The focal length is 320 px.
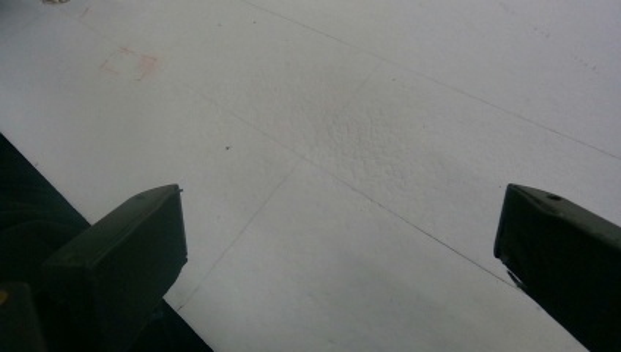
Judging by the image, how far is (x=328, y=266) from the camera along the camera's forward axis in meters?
0.167

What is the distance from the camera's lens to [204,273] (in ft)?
0.571

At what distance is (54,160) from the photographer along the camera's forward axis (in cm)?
22.1

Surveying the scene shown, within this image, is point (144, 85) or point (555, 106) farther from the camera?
point (144, 85)

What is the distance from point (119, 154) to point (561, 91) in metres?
0.286

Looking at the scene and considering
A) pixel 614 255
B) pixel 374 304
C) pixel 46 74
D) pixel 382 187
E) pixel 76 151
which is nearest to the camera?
pixel 614 255

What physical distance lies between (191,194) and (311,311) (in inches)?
3.94

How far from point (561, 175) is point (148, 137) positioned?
253 mm

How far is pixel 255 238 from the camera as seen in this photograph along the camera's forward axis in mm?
179

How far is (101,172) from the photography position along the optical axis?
0.212 meters

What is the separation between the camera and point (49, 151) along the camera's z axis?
0.225 metres

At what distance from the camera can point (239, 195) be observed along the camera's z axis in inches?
7.52

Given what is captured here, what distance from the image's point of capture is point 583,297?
0.065m

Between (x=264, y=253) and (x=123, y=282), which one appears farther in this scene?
(x=264, y=253)

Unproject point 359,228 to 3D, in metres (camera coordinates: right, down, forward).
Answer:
(0.027, 0.028, 0.173)

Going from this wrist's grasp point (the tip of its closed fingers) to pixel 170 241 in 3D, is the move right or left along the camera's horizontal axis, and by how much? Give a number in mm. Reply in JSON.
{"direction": "left", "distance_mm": 45}

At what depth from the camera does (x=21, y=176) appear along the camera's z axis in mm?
219

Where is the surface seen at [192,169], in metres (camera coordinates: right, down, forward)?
(-0.075, -0.004, 0.203)

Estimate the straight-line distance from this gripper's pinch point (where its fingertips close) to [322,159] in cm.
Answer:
8.3

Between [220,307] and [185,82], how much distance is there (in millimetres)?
161

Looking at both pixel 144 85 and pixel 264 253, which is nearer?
pixel 264 253

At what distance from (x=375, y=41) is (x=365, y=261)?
15.6 cm

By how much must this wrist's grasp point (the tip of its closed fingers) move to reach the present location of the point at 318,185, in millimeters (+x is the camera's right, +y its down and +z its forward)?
(-4, -1, 75)

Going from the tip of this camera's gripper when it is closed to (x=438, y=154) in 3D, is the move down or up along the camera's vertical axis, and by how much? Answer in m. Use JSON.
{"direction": "up", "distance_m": 0.019}

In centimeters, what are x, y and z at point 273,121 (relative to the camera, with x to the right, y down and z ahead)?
(-2.4, -3.6, 21.1)

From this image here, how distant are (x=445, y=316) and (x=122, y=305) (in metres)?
0.139

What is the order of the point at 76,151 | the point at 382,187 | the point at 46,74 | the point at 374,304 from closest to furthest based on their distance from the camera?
the point at 374,304
the point at 382,187
the point at 76,151
the point at 46,74
